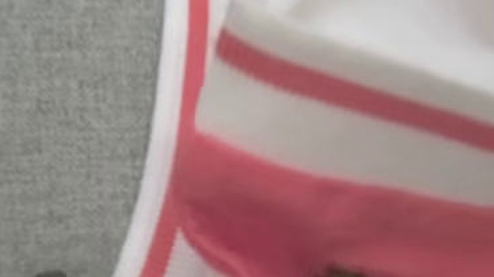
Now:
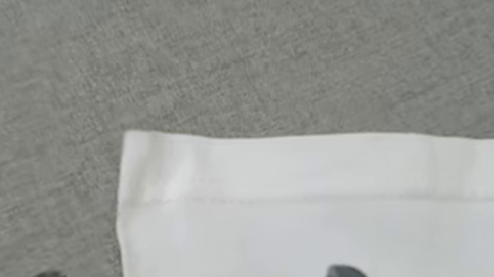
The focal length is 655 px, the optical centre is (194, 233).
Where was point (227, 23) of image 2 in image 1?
out of view
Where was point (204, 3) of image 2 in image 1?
out of view
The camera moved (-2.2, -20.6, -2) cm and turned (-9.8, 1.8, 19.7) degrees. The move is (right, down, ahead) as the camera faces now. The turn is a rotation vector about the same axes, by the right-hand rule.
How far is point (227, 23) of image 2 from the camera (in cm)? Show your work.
Match in image 1: out of view, so can't triangulate
Estimated depth ≈ 18.1 cm
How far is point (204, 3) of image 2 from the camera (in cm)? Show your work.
Match in image 1: out of view, so can't triangulate
Estimated depth ≈ 18.3 cm
